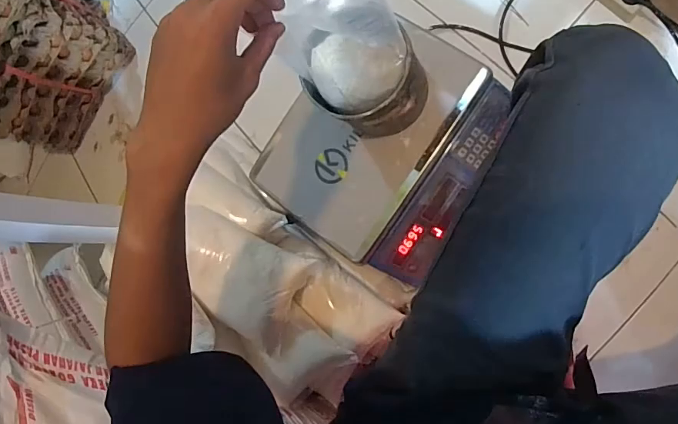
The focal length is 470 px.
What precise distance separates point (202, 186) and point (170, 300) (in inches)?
13.76

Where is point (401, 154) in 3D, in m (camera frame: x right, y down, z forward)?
(0.088, -0.081, 0.659)

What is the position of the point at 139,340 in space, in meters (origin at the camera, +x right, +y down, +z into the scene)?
(-0.152, 0.099, 0.326)

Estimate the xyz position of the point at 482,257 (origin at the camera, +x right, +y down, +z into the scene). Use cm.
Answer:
(9.2, 3.0, 29.6)

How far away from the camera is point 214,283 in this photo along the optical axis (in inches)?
24.68

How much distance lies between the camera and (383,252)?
679mm

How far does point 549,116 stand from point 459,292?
13.9cm

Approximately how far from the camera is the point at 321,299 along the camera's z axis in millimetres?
694

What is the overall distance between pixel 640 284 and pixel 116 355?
721mm

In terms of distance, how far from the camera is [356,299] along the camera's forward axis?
0.692 meters

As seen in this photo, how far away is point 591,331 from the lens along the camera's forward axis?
2.175 feet

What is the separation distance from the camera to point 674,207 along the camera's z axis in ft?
2.040

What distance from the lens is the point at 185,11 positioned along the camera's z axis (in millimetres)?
259

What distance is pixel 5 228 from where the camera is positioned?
1.964ft

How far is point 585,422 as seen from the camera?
37.1 cm
